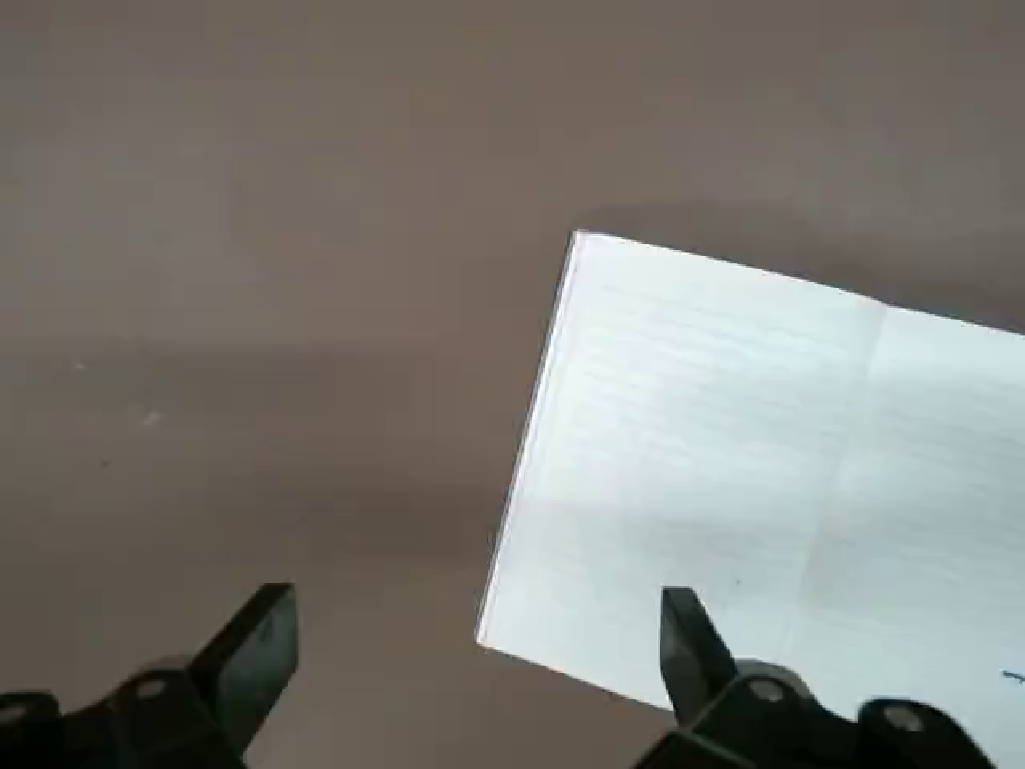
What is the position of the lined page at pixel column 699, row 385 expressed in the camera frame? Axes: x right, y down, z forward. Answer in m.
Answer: 0.084, -0.004, 0.284
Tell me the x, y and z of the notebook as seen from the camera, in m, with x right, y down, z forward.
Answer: 0.129, 0.026, 0.285
